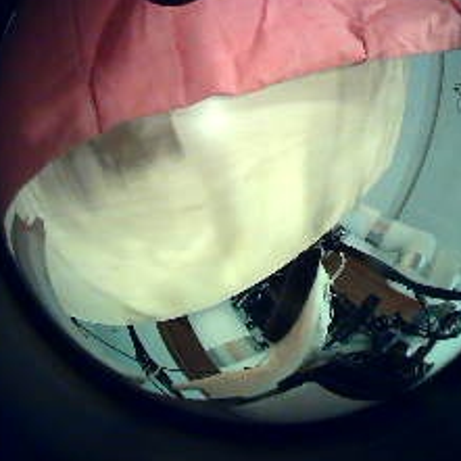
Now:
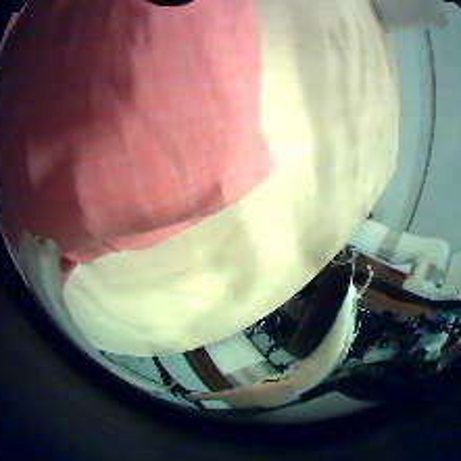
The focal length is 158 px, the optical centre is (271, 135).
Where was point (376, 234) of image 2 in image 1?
[367, 218]
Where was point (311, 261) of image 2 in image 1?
[310, 227]
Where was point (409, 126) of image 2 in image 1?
[409, 128]
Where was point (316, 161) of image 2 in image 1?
[335, 119]
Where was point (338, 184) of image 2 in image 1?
[347, 152]
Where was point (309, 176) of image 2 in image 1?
[329, 131]
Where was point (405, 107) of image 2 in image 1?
[408, 109]
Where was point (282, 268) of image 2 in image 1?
[287, 225]
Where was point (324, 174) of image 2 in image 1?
[339, 135]
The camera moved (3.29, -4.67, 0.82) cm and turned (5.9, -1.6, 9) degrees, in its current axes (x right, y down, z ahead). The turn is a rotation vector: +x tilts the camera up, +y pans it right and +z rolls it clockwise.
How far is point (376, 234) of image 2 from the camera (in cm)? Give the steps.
Match in image 1: (367, 218)
Lens distortion: too large to triangulate
Depth by eye ~ 32.9 cm
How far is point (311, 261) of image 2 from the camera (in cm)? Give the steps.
Match in image 1: (310, 227)
Lens distortion: too large to triangulate
Depth by eye ~ 22.8 cm
